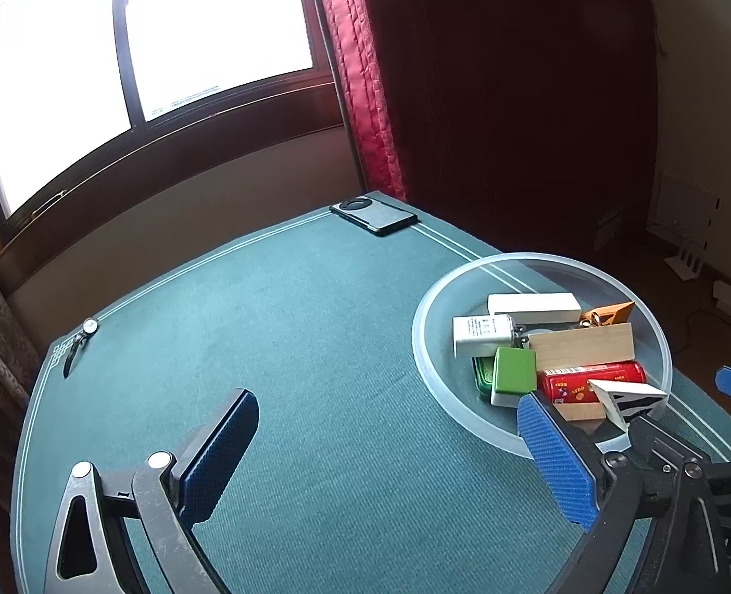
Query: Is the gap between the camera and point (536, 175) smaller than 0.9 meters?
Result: Yes.
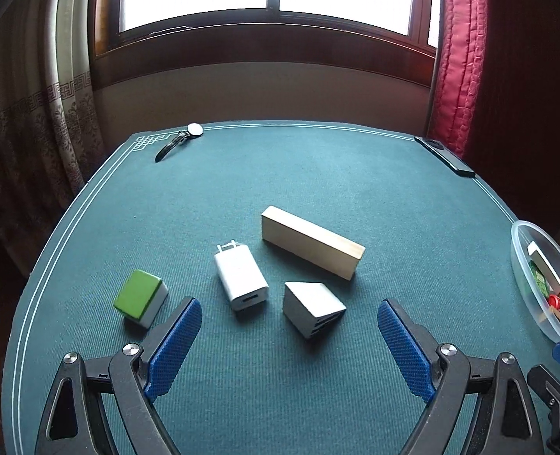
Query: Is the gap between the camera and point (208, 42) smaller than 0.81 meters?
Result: Yes.
